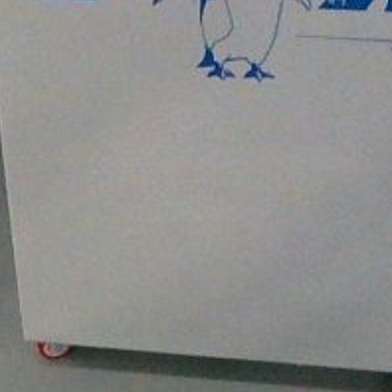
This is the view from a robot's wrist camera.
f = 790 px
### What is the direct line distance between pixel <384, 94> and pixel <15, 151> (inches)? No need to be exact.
10 inches

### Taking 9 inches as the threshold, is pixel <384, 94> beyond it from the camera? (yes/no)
yes

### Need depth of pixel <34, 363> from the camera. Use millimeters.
714 millimeters

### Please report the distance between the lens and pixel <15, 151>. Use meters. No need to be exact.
0.57 meters

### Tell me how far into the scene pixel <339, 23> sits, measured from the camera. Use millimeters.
491 millimeters

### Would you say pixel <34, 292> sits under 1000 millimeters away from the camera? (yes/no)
yes

